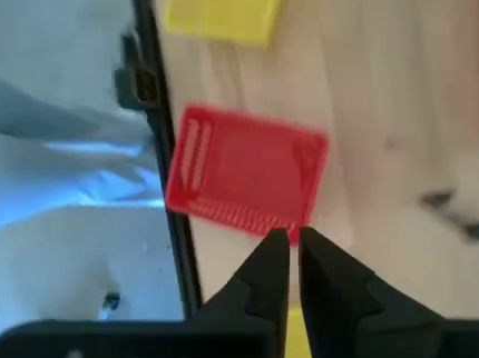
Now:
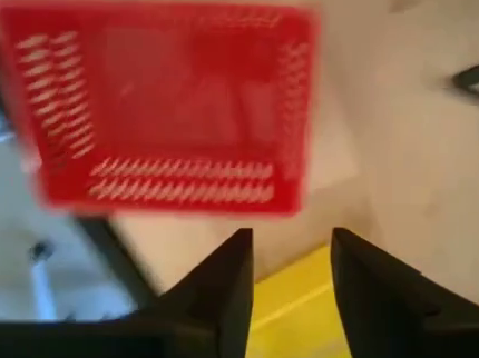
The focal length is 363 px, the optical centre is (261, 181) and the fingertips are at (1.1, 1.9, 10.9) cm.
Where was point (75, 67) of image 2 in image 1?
[206, 145]
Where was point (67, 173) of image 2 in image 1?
[183, 195]
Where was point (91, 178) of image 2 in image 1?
[193, 201]
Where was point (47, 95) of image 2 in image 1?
[189, 155]
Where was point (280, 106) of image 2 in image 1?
[306, 189]
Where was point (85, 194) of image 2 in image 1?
[187, 206]
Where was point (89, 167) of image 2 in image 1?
[196, 196]
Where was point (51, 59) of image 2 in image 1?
[197, 138]
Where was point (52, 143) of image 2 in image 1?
[182, 178]
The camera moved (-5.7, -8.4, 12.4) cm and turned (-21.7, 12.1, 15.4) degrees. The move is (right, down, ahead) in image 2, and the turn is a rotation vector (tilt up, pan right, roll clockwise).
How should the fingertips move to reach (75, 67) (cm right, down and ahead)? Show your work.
Match in image 1: (206, 145)
Lens distortion: small
Corrected for the turn = (206, 145) rotated by (21.7, -12.1, -15.4) degrees = (82, 19)
Disparity in y = 19 - 67 = -48 px
Pixels from centre = 19 - 181 = -162 px
Depth = (focal length × move down - pixels from centre × move ahead) / disparity = (363 × (-8.4) - (-162) × 12.4) / (-48) = (-3049.2 - (-2008.8)) / (-48) = -1040.4 / (-48) = 21.7 cm
Right of the camera ≈ -11.3 cm
Down from the camera ≈ -6.9 cm
Offset = (right, down, depth) - fingertips = (-11.3, -6.9, 21.7) - (1.1, 1.9, 10.9) = (-12.4, -8.8, 10.8) cm
Between the fingers? no
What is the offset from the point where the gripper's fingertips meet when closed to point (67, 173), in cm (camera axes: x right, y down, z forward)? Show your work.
Match in image 1: (183, 195)
Lens distortion: small
Corrected for the turn = (183, 195) rotated by (21.7, -12.1, -15.4) degrees = (79, 85)
Disparity in y = 85 - 173 = -88 px
Pixels from centre = 85 - 181 = -96 px
Depth = (focal length × move down - pixels from centre × move ahead) / disparity = (363 × (-8.4) - (-96) × 12.4) / (-88) = (-3049.2 - (-1190.4)) / (-88) = -1858.8 / (-88) = 21.1 cm
Right of the camera = (x - centre x) × depth / focal length = (67 - 261) × 21.1 / 363 = -11.3 cm
Down from the camera = (y - centre y) × depth / focal length = (173 - 181) × 21.1 / 363 = -0.5 cm
Offset = (right, down, depth) - fingertips = (-11.3, -0.5, 21.1) - (1.1, 1.9, 10.9) = (-12.4, -2.4, 10.2) cm
Between the fingers? no
